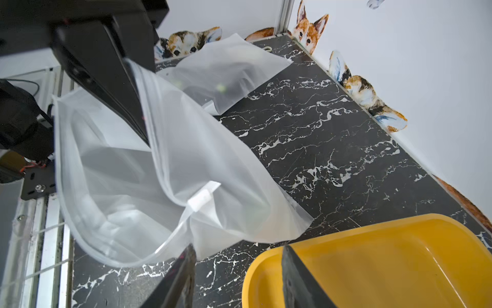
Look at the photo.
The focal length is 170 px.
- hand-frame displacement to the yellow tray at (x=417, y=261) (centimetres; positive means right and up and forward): 30, -19, 13
